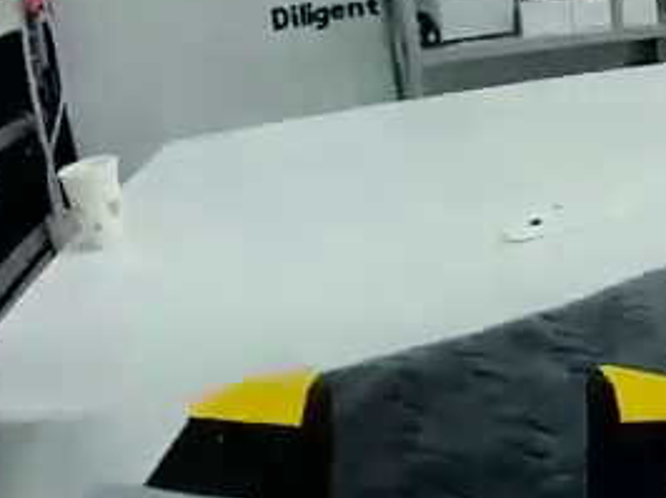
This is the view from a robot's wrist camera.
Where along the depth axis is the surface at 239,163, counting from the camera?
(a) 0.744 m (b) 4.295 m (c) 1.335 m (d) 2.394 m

a

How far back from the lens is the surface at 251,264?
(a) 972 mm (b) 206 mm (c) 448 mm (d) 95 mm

c

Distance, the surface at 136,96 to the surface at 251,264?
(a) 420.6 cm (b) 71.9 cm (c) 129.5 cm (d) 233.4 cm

d

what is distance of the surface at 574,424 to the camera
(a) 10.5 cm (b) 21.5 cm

b

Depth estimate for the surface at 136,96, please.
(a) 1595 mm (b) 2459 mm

b

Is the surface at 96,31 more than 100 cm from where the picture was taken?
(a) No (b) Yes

b

